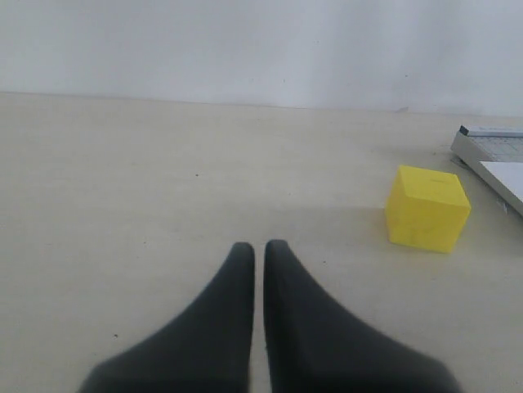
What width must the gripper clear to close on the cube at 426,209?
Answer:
About 8.5 centimetres
